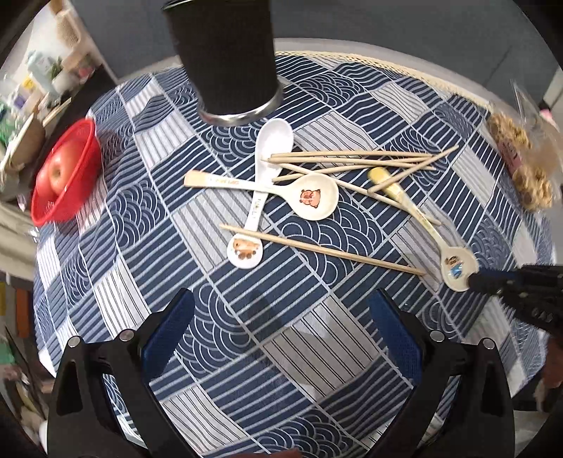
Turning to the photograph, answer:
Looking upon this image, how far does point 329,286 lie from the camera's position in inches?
6.75

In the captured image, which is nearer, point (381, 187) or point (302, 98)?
point (381, 187)

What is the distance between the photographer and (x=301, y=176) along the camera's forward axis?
0.19 m

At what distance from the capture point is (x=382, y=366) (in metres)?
0.15

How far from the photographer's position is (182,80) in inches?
10.74

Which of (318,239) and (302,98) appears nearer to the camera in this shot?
(318,239)

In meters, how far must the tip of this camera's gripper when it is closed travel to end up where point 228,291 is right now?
0.07

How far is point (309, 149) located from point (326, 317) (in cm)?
15.9

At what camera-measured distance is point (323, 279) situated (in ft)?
0.57

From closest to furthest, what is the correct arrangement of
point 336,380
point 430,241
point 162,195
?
point 336,380 < point 430,241 < point 162,195

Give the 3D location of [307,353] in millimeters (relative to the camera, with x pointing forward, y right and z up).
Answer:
(156, 22, -101)

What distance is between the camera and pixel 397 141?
0.21 metres

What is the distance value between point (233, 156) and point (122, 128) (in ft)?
0.74

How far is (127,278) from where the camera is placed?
18.1cm

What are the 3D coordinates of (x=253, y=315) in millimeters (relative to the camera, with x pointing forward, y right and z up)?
(168, -23, -70)

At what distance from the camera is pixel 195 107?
0.25 m

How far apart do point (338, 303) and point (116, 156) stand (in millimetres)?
334

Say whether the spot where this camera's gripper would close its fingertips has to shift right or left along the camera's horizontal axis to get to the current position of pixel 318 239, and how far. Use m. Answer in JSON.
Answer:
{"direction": "right", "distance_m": 0.032}

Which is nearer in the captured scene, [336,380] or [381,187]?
[336,380]

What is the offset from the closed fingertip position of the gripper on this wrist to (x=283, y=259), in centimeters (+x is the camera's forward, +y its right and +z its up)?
(5.0, 0.3, 1.0)

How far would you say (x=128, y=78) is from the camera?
0.34m

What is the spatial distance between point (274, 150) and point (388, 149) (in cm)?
13.0

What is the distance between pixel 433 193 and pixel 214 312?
24.9 centimetres

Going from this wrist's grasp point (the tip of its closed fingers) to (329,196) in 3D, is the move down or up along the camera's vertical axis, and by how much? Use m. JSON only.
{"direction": "up", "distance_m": 0.063}

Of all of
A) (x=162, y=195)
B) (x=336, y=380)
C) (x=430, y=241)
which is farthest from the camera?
(x=162, y=195)

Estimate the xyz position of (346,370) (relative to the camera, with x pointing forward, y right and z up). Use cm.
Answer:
(14.9, 5.5, -11.8)

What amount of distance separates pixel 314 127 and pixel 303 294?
0.18 meters
